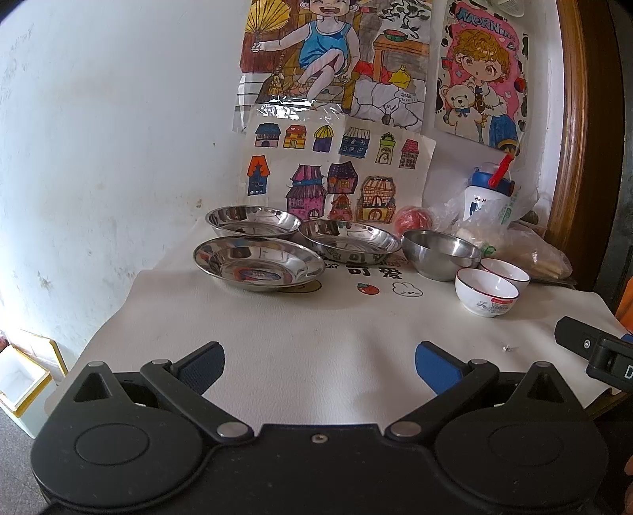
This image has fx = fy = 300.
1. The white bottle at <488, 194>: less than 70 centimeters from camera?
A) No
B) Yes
B
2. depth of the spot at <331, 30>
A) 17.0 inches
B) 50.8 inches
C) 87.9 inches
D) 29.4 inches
A
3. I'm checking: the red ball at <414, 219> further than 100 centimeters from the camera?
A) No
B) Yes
A
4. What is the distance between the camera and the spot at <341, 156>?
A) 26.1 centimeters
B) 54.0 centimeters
B
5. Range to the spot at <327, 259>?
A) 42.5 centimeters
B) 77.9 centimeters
A
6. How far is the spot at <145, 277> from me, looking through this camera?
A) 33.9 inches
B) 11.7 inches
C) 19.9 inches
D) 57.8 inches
B
